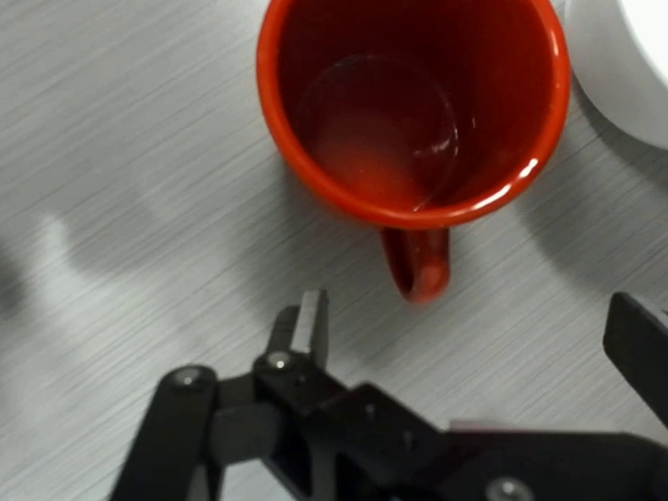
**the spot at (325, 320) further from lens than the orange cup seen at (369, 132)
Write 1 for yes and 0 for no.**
0

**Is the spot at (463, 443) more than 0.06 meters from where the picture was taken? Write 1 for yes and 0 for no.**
1

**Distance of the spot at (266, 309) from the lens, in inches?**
9 inches.

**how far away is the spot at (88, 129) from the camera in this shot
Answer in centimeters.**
22 centimeters.

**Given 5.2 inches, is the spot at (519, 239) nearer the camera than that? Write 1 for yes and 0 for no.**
0

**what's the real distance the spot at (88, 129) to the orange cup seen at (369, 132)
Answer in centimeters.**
12 centimeters.

